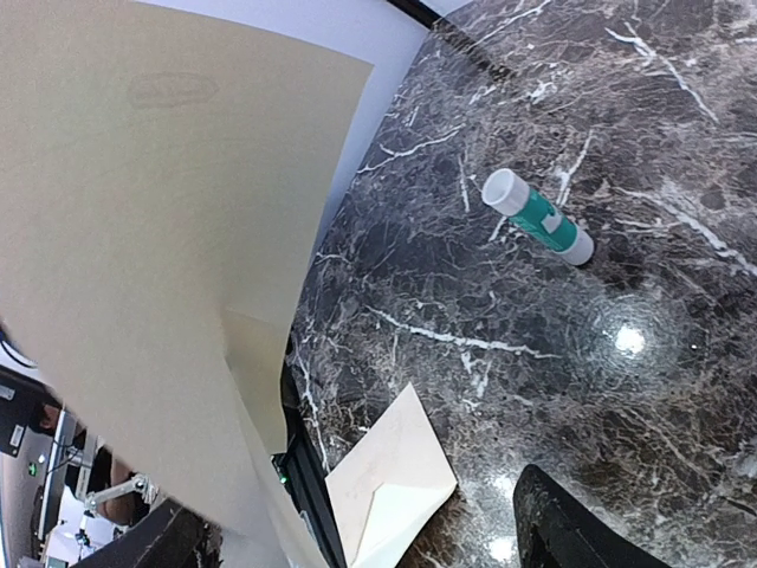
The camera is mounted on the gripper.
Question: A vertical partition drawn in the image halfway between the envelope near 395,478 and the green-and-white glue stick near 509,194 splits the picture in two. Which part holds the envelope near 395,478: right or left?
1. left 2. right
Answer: 1

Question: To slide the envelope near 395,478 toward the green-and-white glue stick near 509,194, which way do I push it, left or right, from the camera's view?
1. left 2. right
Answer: 2

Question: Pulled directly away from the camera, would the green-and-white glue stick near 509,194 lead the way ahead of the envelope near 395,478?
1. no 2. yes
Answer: 1

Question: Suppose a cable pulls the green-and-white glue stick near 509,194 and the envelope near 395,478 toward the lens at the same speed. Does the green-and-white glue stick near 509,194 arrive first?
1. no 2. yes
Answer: 2

